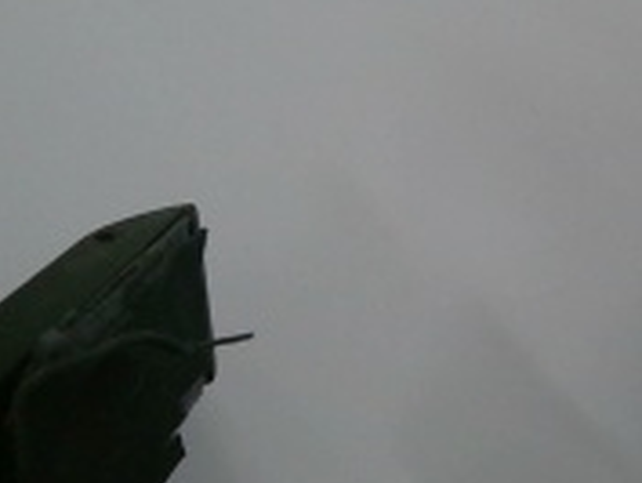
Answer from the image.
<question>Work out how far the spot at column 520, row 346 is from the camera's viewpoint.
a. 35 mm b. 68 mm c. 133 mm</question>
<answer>c</answer>
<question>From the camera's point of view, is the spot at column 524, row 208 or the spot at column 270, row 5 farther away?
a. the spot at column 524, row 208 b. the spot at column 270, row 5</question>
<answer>b</answer>
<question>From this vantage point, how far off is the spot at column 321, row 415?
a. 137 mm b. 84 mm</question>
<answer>a</answer>
